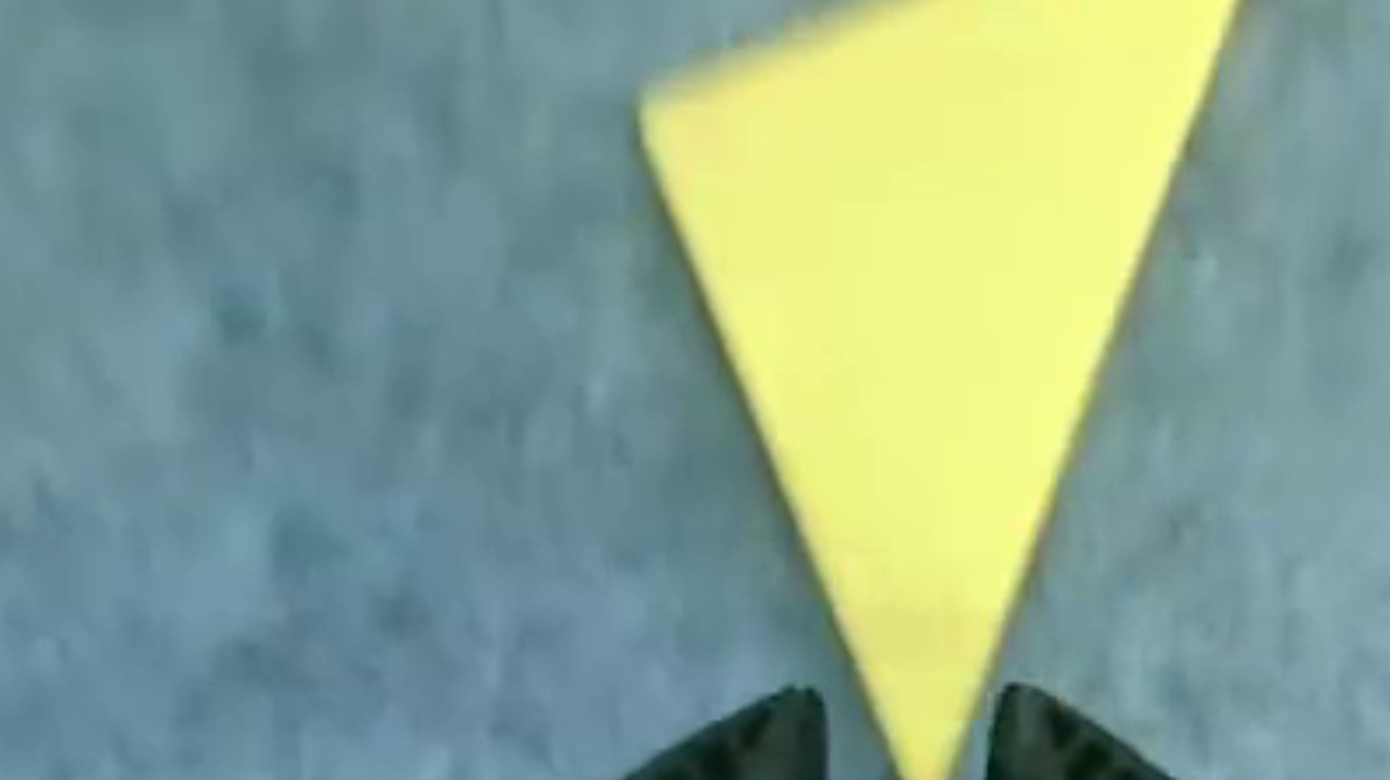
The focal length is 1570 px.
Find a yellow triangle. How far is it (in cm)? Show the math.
Pixel: (915, 187)
Edge pixels: (654, 153), (1110, 322)
Apparent size = √((1110 - 654)² + (322 - 153)²) = 486 px
Real size ≈ 4.9 cm
Depth = focal length × real size / apparent size = 1570 × 4.9 / 486 = 15.8 cm
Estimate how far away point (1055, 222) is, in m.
0.16
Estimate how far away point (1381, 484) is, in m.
0.15
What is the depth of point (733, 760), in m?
0.11
